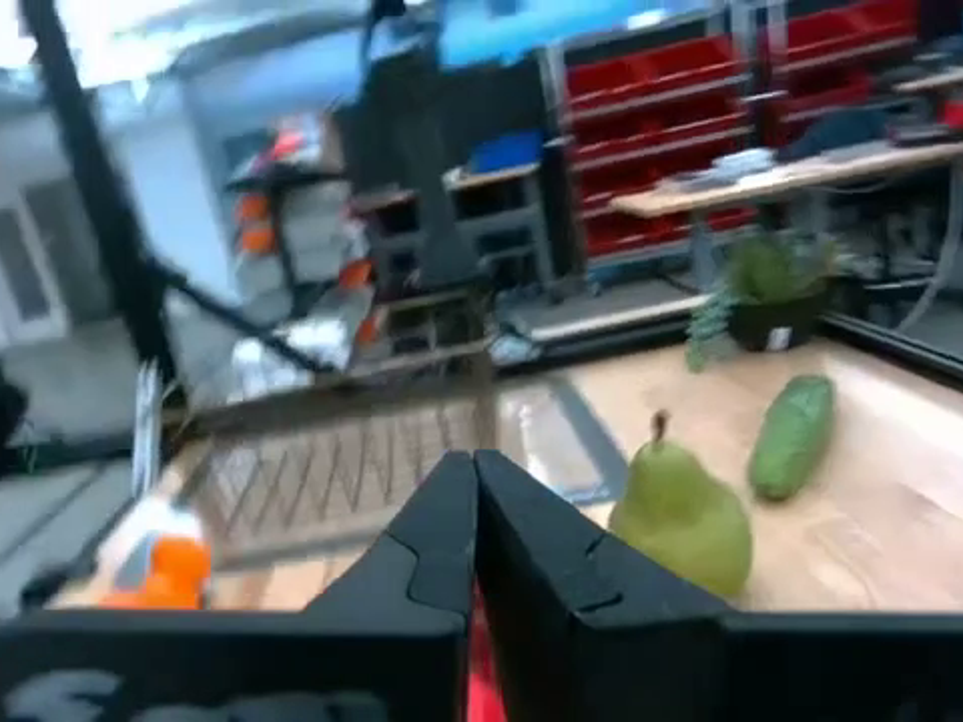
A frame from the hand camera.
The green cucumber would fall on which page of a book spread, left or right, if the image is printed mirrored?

left

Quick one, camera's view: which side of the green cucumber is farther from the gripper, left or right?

right

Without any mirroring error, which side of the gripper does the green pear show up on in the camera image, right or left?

right

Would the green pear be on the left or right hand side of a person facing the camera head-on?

left

